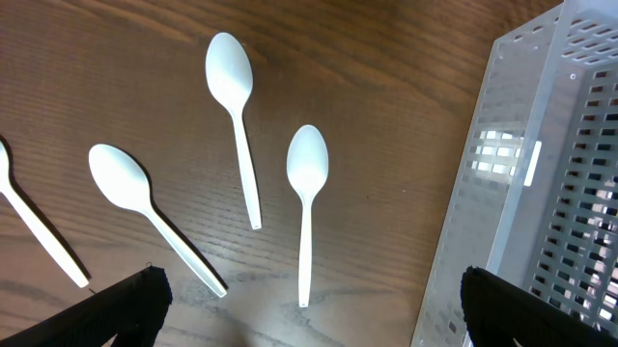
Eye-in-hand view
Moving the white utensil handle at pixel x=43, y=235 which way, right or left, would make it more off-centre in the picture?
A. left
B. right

A

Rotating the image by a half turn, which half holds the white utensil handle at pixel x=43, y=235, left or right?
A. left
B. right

B

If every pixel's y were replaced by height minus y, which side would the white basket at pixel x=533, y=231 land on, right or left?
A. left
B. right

B

